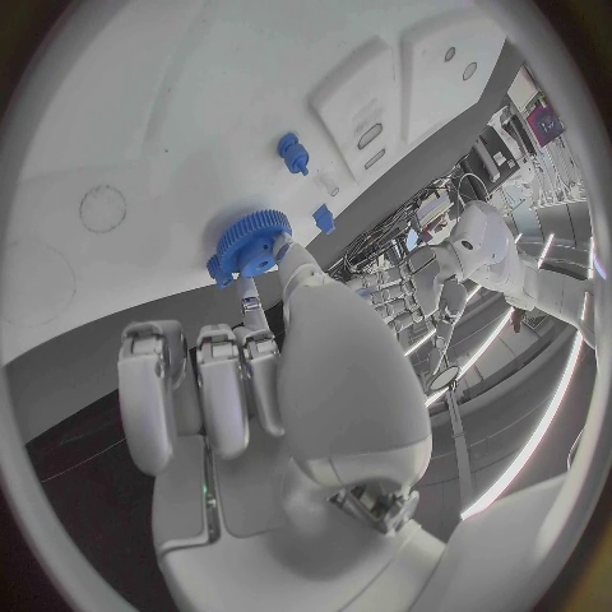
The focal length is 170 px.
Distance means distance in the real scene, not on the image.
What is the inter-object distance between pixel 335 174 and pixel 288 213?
0.05m

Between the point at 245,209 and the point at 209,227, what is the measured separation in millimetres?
27

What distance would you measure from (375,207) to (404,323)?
0.20m

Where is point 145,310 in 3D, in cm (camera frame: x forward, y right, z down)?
(11.9, -14.0, 0.3)

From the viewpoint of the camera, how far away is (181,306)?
166mm

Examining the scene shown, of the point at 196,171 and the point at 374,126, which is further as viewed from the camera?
the point at 374,126

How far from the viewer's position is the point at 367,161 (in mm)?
130

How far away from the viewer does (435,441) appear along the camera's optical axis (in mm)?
2040

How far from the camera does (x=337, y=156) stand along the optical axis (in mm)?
117

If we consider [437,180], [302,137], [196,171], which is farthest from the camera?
[437,180]

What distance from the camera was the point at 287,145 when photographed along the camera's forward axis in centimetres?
8.1

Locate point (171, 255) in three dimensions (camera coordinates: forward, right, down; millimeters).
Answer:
(97, -88, -27)

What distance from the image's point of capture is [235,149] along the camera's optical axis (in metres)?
0.07

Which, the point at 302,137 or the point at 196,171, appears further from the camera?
the point at 302,137

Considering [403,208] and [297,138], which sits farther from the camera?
[403,208]

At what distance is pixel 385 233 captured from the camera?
21.62 inches

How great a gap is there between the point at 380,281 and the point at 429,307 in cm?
8.9

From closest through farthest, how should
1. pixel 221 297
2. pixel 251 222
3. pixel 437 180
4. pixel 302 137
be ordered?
pixel 302 137 < pixel 251 222 < pixel 221 297 < pixel 437 180

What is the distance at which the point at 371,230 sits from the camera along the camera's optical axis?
50.8 centimetres

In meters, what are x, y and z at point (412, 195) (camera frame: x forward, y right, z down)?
(0.427, 0.347, -0.273)

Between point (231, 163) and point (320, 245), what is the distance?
0.26 m

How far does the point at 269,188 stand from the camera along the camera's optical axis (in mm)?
109

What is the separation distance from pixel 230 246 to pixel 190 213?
0.106 ft
